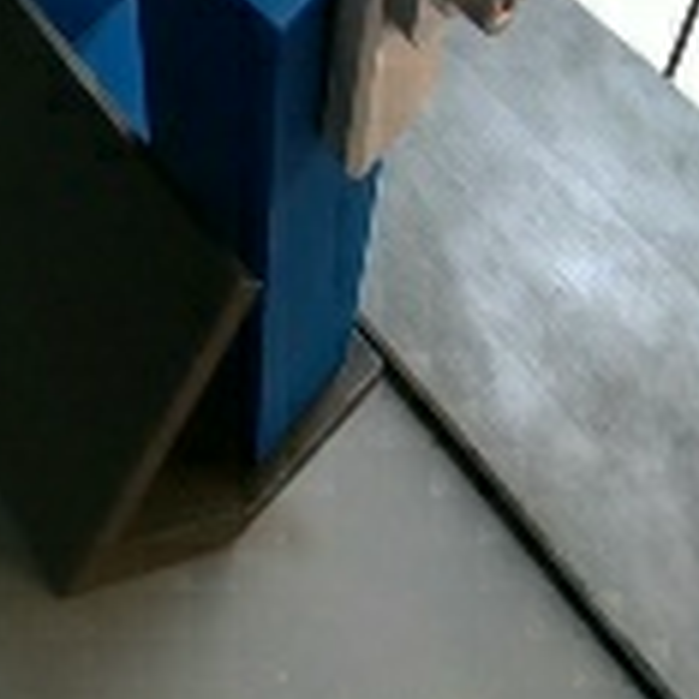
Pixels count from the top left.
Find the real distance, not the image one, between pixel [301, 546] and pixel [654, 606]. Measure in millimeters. 175 millimeters
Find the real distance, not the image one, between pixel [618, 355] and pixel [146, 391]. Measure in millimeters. 284 millimeters
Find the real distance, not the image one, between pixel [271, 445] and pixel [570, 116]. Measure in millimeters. 287 millimeters
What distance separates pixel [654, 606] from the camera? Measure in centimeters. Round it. 35 centimeters
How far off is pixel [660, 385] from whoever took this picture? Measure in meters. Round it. 0.39 meters
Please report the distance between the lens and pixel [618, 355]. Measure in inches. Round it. 15 inches
